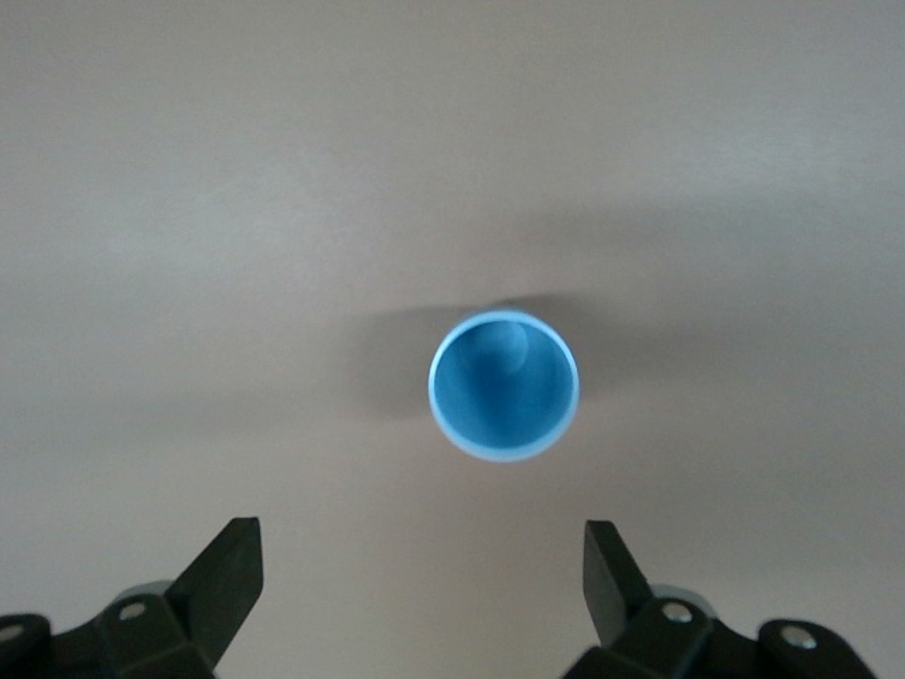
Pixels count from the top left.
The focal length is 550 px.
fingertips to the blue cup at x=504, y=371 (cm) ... 4.2 to the right, 2.6 up, 21.8 forward
